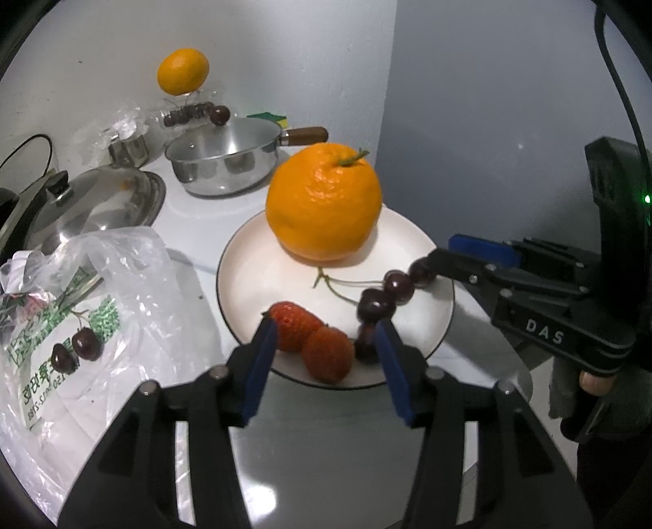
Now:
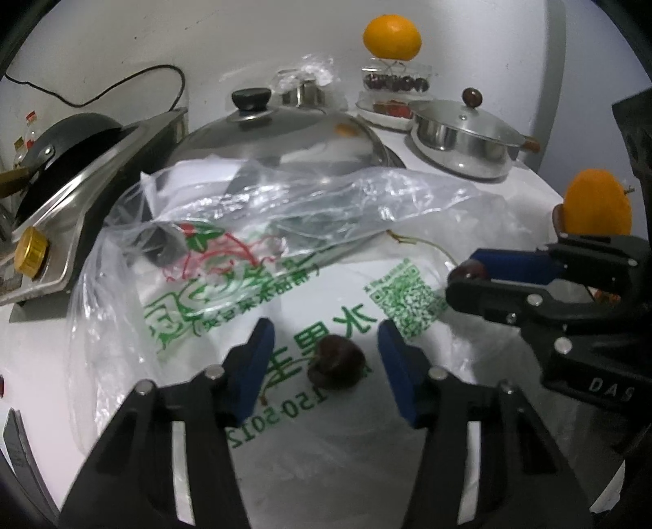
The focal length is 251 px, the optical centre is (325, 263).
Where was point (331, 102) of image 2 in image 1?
[151, 141]
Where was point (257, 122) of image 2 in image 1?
[64, 198]
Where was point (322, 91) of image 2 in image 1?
[131, 140]
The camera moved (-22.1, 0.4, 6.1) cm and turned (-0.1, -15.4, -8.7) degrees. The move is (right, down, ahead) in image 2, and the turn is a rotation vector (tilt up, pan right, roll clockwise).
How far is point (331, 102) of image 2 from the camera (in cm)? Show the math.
Match in image 1: (151, 141)
Lens distortion: too large to triangulate
Depth ≈ 39.6 cm
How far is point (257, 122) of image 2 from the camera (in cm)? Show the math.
Match in image 1: (64, 198)
Lens distortion: too large to triangulate
Depth ≈ 21.8 cm
